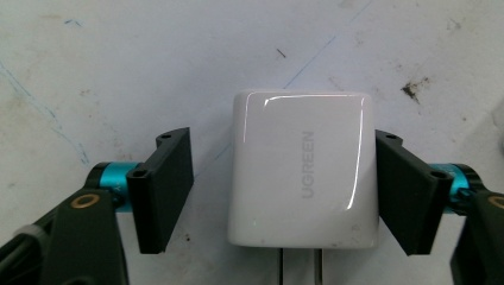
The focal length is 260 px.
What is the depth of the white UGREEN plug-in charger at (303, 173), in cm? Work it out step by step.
Physical span ≈ 4.7 cm
Edge pixels: (302, 248), (306, 92)
Span in the image = sqrt((306 - 302)^2 + (248 - 92)^2) = 156 px
Depth = focal length * physical span / span in the image = 260 * 4.7 / 156 = 7.8 cm
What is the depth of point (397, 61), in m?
0.11
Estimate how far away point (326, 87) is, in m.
0.11
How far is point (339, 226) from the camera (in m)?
0.07
